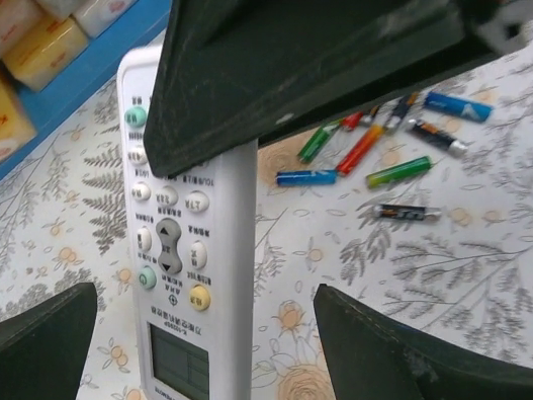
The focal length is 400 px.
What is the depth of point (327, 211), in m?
0.29
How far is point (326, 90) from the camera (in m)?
0.07
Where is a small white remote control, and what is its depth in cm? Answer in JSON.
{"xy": [191, 220], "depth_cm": 11.6}
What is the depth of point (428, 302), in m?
0.26
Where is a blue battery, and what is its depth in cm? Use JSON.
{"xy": [463, 108], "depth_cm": 27.3}
